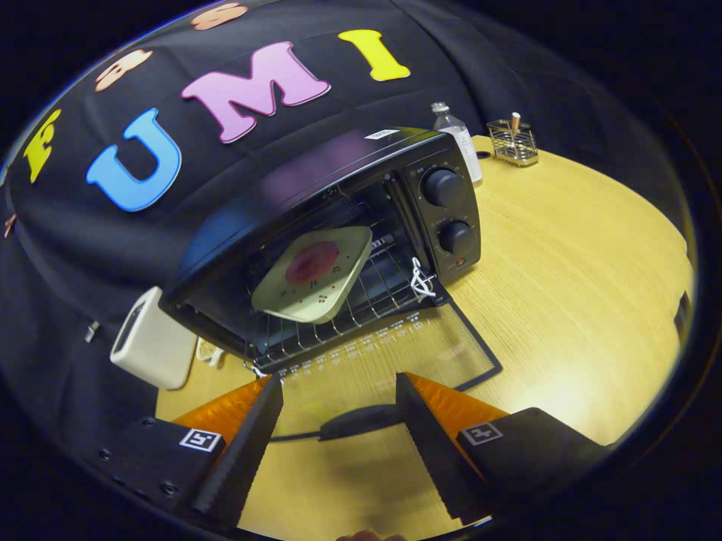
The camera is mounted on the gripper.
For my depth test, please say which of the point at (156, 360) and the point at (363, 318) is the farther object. The point at (156, 360) is deeper.
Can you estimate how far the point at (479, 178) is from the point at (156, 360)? That's roughly 29.2 inches.
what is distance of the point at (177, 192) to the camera It's 20.8 inches away.
